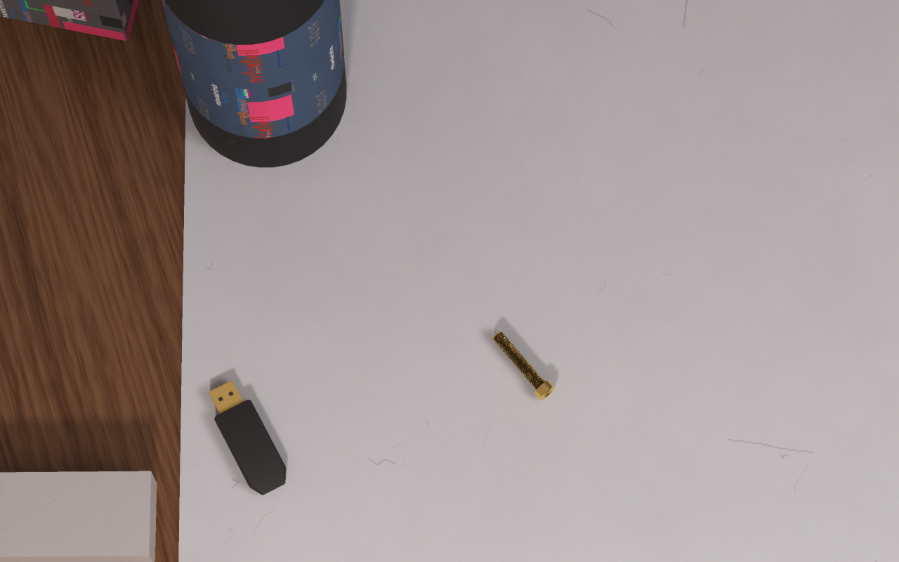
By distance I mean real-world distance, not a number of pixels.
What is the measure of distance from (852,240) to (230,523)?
0.319 metres

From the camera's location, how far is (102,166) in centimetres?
118.8

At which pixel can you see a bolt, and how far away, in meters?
[524, 367], 1.153 meters

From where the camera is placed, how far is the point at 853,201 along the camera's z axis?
1.185 m

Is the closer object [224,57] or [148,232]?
[224,57]

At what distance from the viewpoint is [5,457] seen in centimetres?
114.6

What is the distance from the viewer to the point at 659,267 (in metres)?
1.175

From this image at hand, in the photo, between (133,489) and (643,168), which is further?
(643,168)

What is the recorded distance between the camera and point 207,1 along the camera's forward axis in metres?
1.009

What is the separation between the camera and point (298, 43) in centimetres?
106.2

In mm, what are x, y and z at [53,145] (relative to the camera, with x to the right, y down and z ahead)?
(-188, -64, 1191)

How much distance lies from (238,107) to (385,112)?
0.338 ft

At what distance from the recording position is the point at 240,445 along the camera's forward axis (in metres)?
1.140

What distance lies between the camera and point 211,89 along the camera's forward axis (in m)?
1.106

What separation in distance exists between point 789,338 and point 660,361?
6.1 centimetres

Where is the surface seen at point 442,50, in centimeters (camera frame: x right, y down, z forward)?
(-0.4, -11.0, 120.6)
